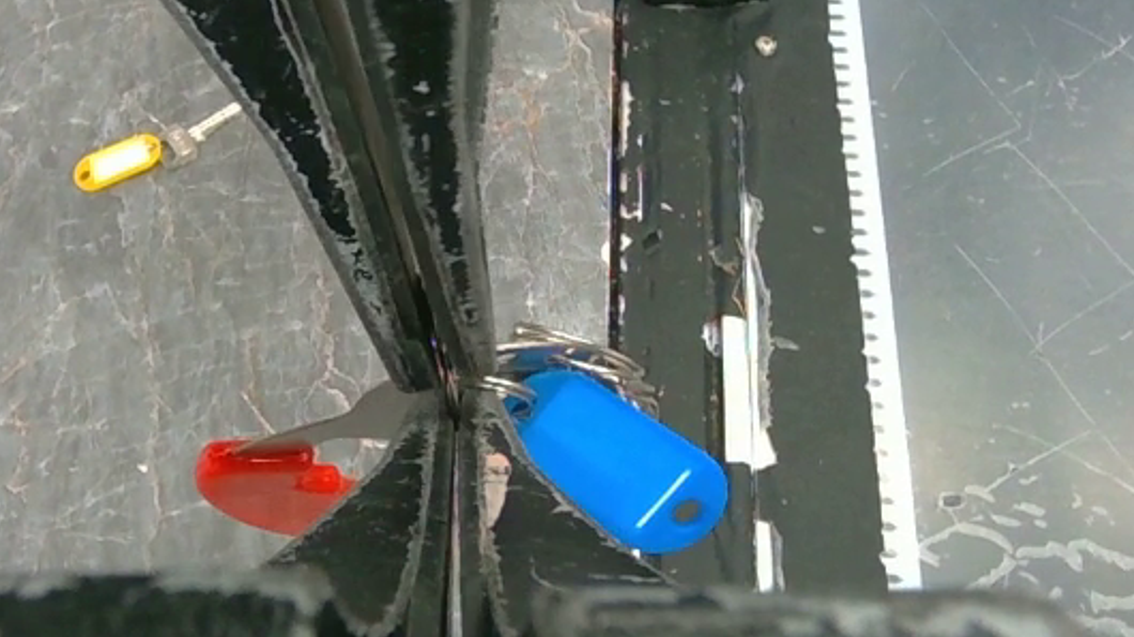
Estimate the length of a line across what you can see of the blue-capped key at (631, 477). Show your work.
Actual span ≈ 4.4 cm
Edge pixels: (513, 398), (711, 530)
Apparent span = √((711 − 513)² + (530 − 398)²) = 238 px
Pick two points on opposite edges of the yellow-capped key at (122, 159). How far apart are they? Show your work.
Actual span ≈ 5.0 cm
Edge pixels: (74, 180), (161, 144)
Apparent span = √((161 − 74)² + (180 − 144)²) = 94 px
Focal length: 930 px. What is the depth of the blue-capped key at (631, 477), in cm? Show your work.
Distance = focal length × actual span ÷ apparent span = 930 × 4.4 ÷ 238 = 17.2 cm
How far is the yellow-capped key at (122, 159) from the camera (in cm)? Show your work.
Distance = focal length × actual span ÷ apparent span = 930 × 5.0 ÷ 94 = 49.5 cm
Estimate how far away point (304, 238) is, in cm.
46.7
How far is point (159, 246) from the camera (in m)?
0.470
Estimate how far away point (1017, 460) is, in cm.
40.0
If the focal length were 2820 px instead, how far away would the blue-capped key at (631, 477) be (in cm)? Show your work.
Distance = focal length × actual span ÷ apparent span = 2820 × 4.4 ÷ 238 = 52.1 cm
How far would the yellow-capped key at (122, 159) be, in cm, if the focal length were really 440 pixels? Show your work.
Distance = focal length × actual span ÷ apparent span = 440 × 5.0 ÷ 94 = 23.4 cm
